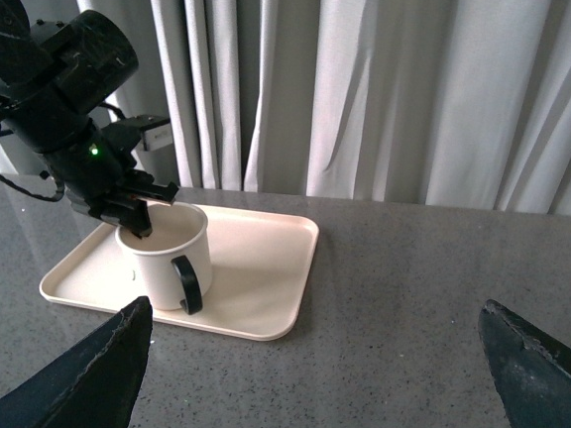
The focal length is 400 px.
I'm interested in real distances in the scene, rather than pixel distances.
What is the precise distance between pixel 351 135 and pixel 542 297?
0.314 metres

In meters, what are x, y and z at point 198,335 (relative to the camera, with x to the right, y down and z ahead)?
(-0.089, 0.125, 0.403)

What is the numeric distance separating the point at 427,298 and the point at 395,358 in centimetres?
9.9

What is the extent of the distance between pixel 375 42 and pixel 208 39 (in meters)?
0.228

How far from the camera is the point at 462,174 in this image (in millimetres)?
583

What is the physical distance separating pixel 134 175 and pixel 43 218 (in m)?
0.323

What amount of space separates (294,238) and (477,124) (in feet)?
0.956

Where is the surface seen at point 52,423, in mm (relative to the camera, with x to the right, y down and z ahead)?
(-37, 34, 62)

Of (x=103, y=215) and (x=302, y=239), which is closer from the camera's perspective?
(x=103, y=215)

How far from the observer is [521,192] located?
23.01 inches

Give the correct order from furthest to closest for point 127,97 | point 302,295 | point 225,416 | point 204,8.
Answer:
point 127,97
point 204,8
point 302,295
point 225,416

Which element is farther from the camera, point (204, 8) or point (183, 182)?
point (183, 182)

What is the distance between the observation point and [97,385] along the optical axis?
2.89 inches

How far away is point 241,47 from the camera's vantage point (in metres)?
0.550

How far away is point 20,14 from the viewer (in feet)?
0.854

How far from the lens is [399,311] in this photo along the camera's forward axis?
0.432m

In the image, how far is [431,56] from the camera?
52.7 cm

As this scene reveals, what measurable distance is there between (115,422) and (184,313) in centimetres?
35.8

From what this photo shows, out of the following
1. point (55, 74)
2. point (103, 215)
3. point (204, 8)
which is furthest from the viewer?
point (204, 8)

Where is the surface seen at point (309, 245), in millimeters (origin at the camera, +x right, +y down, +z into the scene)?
(33, 42, 536)

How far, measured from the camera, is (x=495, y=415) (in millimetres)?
327

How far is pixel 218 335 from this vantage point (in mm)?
403

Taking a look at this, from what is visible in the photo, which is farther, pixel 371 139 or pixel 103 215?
pixel 371 139
